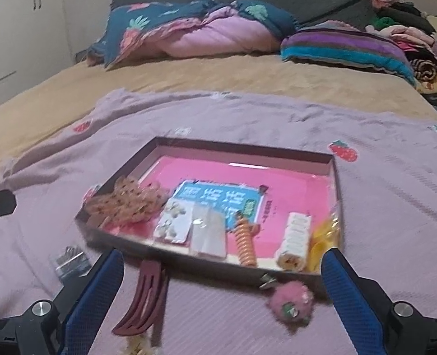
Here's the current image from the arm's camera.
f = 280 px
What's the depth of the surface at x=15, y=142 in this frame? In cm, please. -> 63.2
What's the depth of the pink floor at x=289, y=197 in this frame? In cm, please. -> 37.5
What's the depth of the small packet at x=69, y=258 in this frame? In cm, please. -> 27.7
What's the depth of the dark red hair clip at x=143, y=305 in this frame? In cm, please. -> 23.7
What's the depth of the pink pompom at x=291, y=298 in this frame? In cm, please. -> 21.8
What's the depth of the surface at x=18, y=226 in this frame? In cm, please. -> 34.1
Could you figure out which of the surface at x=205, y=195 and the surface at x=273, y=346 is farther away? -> surface at x=205, y=195
